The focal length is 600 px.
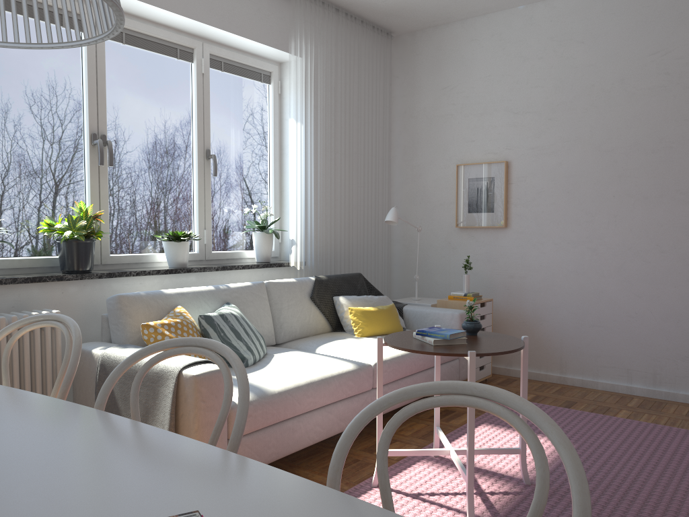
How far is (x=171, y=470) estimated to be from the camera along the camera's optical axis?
3.09 feet

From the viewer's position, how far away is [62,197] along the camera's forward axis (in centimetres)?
330

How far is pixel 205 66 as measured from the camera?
3.99 metres

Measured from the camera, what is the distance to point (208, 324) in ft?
9.89

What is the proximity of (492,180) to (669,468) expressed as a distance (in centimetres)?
256

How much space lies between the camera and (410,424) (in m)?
3.59

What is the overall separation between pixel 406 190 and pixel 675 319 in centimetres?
237

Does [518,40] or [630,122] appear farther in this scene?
[518,40]

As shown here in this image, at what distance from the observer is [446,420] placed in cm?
367

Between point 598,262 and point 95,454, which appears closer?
point 95,454

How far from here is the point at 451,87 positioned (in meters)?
5.02

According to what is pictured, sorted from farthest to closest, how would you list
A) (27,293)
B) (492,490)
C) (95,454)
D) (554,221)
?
1. (554,221)
2. (27,293)
3. (492,490)
4. (95,454)

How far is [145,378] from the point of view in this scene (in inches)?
99.0

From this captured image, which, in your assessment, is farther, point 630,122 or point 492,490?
point 630,122

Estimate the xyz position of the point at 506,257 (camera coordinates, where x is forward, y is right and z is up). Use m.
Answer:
(4.79, 1.31, 0.09)

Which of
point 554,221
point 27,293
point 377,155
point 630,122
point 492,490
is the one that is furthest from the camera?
point 377,155

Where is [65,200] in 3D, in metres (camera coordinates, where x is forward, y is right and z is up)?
(3.31, -1.55, 0.38)

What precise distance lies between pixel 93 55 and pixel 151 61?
407mm

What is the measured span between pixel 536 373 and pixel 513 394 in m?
4.06

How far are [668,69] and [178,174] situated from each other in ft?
11.0

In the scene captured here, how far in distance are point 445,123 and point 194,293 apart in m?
2.80

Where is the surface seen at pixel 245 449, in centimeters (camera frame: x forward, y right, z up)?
(255, -42, -77)

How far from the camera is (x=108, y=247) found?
3485 millimetres
